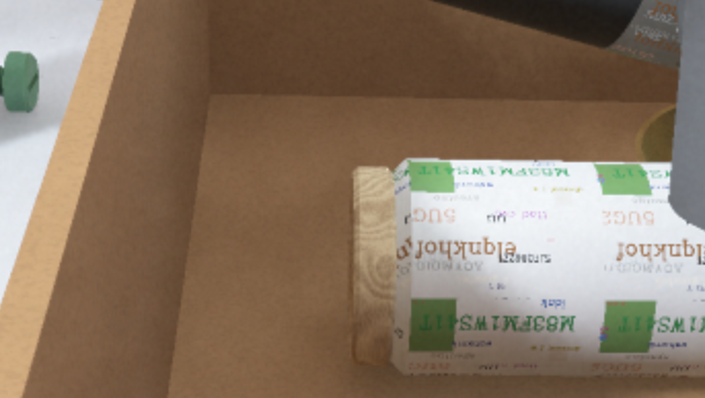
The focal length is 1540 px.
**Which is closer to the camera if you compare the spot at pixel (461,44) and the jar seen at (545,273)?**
the jar seen at (545,273)

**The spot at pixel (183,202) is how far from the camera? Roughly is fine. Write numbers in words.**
twenty-five inches

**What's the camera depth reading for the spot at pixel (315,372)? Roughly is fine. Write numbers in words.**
twenty-three inches

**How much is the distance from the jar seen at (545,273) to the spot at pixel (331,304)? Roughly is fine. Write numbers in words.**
five inches

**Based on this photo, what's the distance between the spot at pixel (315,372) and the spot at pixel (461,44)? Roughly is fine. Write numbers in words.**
eleven inches

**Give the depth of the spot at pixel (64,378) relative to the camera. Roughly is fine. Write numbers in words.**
thirteen inches

